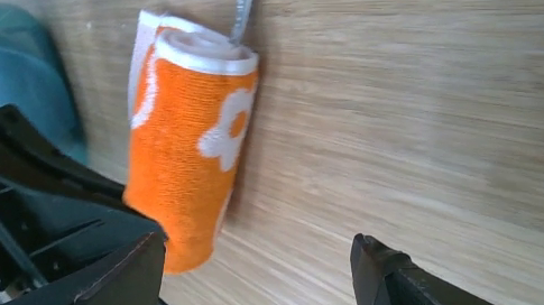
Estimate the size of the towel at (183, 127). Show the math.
Actual size ≈ 10.7 cm
Opposite edges: (164, 231), (202, 27)
Apparent size = √((202 − 164)² + (231 − 27)²) = 208 px
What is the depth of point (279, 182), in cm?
24.2
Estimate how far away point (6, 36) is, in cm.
40.3
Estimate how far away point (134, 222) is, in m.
0.239
